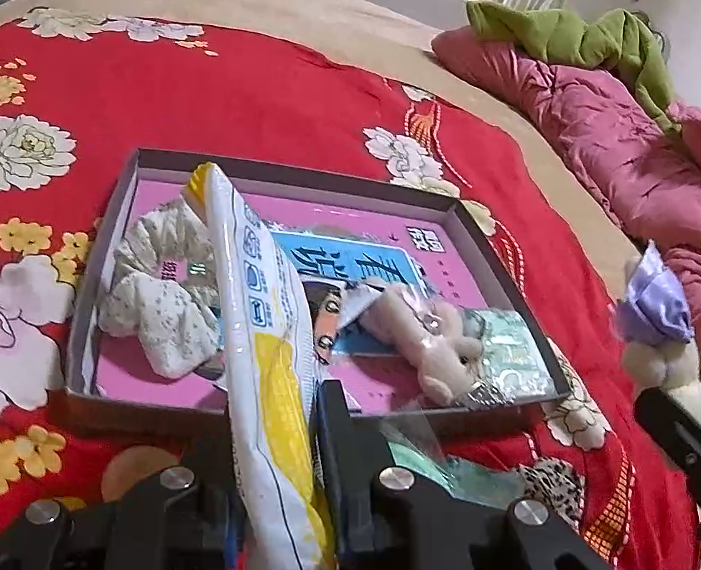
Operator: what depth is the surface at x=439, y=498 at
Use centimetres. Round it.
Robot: 7 centimetres
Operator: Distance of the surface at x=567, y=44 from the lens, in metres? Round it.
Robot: 0.92 metres
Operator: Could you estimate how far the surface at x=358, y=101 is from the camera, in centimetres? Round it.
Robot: 57 centimetres
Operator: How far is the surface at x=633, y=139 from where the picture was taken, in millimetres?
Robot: 806 millimetres
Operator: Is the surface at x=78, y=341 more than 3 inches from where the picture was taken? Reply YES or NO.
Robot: YES
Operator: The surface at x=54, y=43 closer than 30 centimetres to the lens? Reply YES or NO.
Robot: NO
